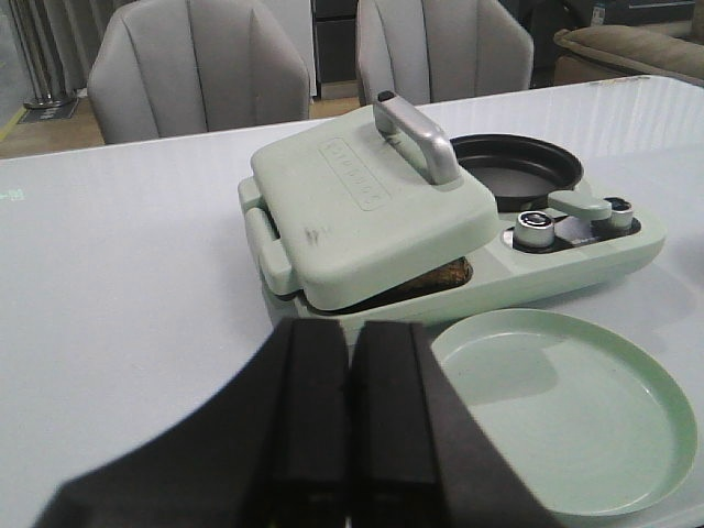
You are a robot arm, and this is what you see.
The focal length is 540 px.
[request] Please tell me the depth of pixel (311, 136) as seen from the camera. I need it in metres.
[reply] Around 0.559 metres.
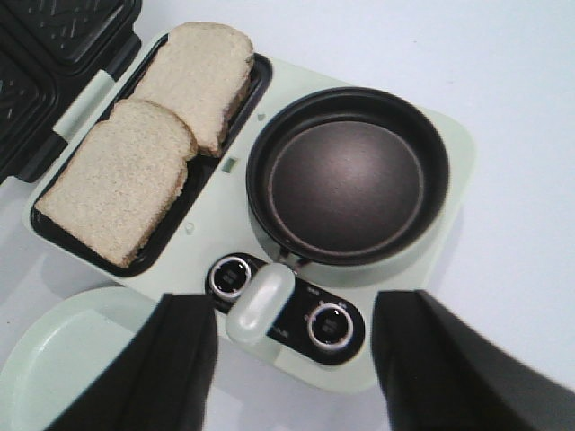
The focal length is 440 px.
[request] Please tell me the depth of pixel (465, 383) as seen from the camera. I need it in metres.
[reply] Around 0.076 metres.
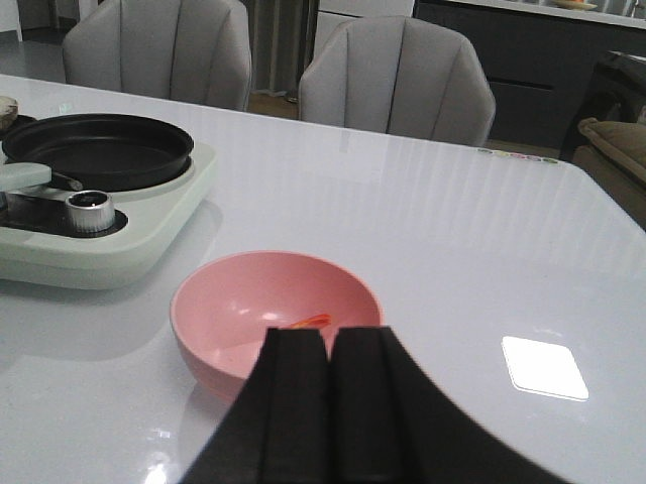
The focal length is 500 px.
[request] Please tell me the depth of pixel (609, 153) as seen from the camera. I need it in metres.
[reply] Around 1.422 metres.
